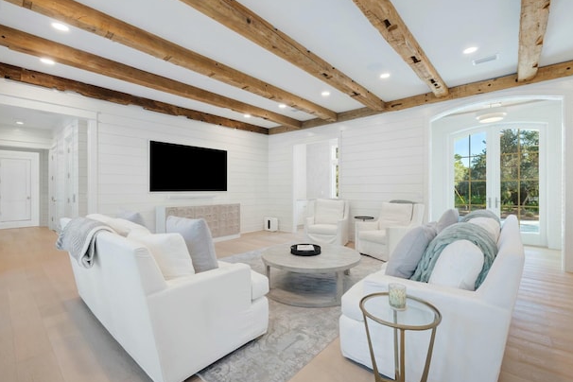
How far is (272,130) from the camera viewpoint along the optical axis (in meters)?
6.92

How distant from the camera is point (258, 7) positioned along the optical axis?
231 cm

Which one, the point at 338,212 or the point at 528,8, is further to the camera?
the point at 338,212

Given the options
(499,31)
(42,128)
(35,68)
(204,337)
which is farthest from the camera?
(42,128)

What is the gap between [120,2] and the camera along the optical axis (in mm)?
2295

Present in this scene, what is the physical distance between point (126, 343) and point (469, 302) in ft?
6.80

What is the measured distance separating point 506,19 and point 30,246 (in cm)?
769

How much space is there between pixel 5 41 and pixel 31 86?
4.06 feet

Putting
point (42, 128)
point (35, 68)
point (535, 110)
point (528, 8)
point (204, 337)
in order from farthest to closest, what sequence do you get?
point (42, 128) → point (535, 110) → point (35, 68) → point (528, 8) → point (204, 337)

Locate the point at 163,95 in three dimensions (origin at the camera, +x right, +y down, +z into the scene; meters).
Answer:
(-2.11, -1.64, 4.58)

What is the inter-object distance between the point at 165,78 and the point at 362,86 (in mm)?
2987

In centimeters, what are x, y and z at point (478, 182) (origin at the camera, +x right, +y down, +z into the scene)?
(404, -19, 548)

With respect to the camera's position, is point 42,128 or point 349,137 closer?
point 349,137

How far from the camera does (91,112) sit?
420cm

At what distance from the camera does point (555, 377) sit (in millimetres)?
1580

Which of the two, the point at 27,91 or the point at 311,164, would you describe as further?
the point at 311,164

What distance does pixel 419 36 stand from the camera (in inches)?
110

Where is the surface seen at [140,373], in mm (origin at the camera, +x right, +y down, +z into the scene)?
(-896, 1118, 1658)

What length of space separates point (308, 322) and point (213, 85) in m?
3.63

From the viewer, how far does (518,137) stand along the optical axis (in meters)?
5.09

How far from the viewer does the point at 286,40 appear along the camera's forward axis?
9.04 ft

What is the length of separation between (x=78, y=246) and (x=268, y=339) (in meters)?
1.48

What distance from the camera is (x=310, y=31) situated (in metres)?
2.69
